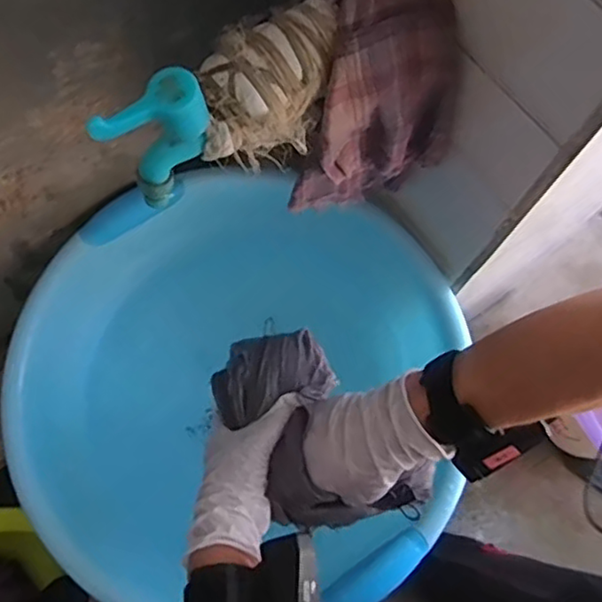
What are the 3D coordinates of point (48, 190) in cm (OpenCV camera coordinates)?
(-23.4, -10.3, 59.1)

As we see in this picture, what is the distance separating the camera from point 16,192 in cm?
55.7

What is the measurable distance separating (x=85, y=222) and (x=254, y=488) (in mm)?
331

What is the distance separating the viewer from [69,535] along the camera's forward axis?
58.9cm

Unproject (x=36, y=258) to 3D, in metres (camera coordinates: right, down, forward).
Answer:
(-0.278, -0.045, 0.674)

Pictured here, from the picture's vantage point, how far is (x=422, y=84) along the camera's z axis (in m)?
0.426

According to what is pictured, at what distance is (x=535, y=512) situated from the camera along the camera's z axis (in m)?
1.231

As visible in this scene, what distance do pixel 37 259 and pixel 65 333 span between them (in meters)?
0.091

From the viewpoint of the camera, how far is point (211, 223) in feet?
2.276

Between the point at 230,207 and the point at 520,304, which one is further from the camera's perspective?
the point at 520,304

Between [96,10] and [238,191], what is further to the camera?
[238,191]

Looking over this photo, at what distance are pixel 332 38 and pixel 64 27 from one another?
0.640ft

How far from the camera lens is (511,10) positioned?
1.293 ft

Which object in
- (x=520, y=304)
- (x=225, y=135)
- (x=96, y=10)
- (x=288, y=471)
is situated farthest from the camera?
(x=520, y=304)

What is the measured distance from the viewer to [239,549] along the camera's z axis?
18.12 inches

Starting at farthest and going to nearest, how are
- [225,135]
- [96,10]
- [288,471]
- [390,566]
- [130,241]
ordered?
1. [130,241]
2. [390,566]
3. [288,471]
4. [96,10]
5. [225,135]

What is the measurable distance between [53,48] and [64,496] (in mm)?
395

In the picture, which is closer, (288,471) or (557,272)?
(288,471)

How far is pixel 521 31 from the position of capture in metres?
0.399

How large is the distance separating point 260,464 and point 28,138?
1.051ft

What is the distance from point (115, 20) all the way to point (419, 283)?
371 mm

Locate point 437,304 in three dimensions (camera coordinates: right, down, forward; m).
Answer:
(0.137, 0.003, 0.656)

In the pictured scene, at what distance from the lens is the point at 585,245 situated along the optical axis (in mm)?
1339
